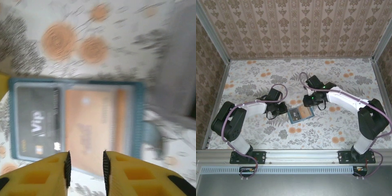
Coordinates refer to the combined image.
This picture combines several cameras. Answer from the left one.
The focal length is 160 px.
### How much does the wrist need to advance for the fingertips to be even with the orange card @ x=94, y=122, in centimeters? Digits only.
6.9

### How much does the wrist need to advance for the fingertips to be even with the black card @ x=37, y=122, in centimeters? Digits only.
9.0

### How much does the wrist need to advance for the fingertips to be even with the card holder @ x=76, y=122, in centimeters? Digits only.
7.6

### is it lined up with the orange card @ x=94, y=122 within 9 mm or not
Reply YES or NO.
NO.

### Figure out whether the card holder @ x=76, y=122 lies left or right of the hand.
left

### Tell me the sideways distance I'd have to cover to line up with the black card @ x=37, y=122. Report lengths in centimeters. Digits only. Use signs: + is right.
-5.7

